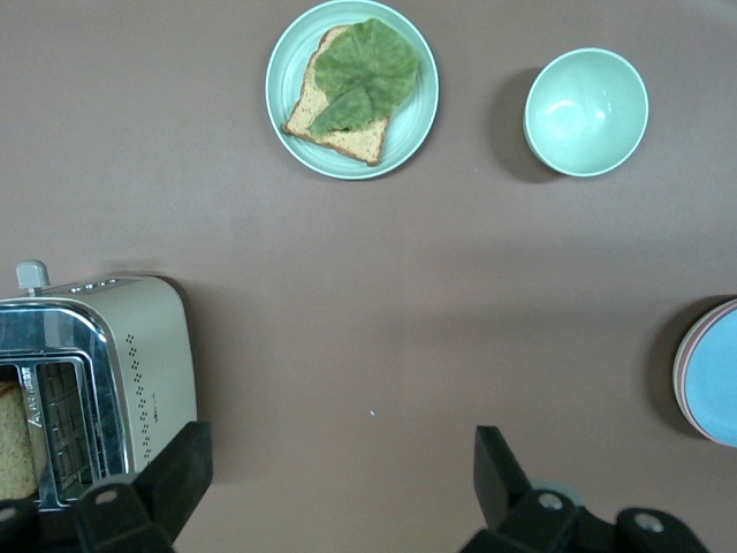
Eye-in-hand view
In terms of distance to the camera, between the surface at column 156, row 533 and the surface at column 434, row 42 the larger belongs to the surface at column 434, row 42.
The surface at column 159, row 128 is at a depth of 53.5 cm.
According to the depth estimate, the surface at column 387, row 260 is 55.9 cm from the camera.
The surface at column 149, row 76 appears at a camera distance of 52.7 cm.
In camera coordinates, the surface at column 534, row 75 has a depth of 52.8 cm.
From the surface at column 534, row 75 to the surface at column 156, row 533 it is 58.1 cm.
